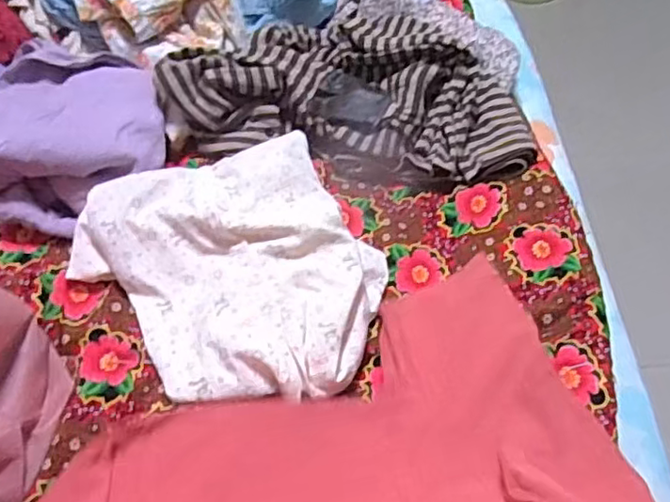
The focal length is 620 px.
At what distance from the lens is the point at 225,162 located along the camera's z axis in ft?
2.38

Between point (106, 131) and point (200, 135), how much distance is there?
11.2 centimetres

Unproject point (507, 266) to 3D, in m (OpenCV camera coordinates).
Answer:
(0.186, 0.017, 0.674)

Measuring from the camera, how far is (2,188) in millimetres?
701

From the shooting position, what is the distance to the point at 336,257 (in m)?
0.64

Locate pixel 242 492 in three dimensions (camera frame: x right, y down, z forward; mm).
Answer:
(-82, 212, 550)

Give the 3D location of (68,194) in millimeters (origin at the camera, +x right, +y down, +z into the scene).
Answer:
(-301, -64, 704)

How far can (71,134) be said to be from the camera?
69.4cm

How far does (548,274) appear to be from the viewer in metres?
0.66

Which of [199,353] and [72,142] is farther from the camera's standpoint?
[72,142]

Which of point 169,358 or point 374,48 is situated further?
point 374,48

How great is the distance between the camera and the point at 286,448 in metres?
0.57

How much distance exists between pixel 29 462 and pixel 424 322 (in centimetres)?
39.6

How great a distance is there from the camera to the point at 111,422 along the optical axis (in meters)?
0.58

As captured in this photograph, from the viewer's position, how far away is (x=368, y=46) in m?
0.81

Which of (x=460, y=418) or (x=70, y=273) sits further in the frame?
(x=70, y=273)

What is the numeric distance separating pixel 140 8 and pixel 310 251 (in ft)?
1.32

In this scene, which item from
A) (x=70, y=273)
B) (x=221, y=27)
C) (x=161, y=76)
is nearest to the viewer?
(x=70, y=273)

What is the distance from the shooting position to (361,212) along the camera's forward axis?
0.76m

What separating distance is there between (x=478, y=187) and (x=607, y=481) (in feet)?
1.17

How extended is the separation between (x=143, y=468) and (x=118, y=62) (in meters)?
0.51

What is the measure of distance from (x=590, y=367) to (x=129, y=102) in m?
0.59

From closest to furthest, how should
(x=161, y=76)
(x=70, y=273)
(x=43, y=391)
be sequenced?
(x=43, y=391), (x=70, y=273), (x=161, y=76)
